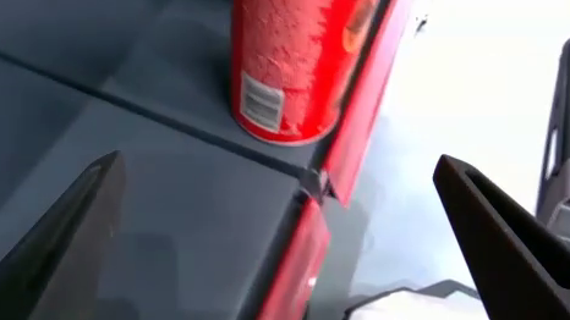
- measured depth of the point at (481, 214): 11 cm
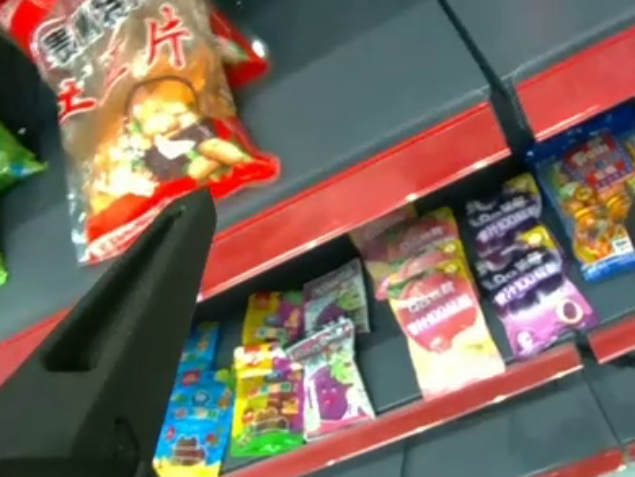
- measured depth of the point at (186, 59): 42 cm
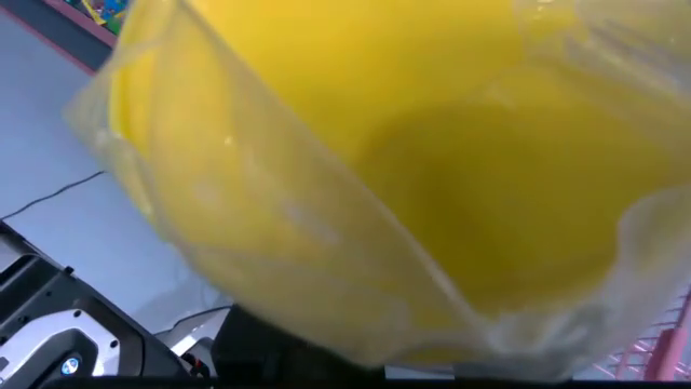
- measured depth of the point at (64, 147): 152 cm
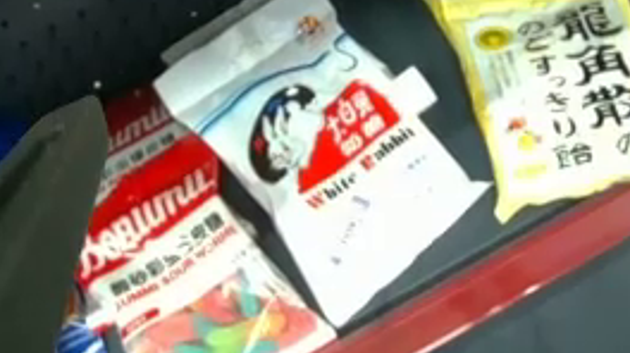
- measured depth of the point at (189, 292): 52 cm
